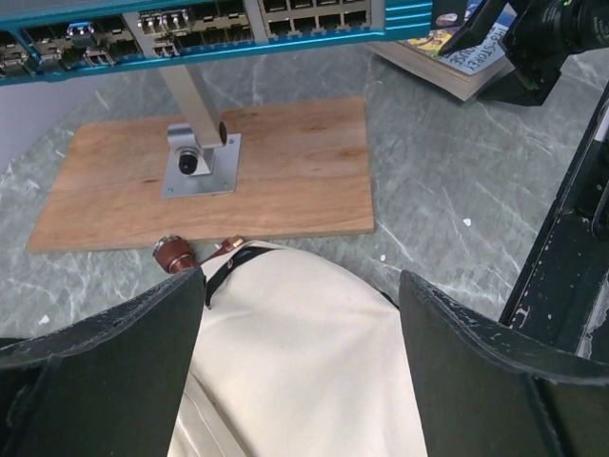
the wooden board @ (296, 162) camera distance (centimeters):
53.4
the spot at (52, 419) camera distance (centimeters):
6.5
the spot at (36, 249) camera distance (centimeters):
53.2
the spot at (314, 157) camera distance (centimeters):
53.3
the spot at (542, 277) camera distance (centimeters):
41.6
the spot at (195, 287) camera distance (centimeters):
13.9
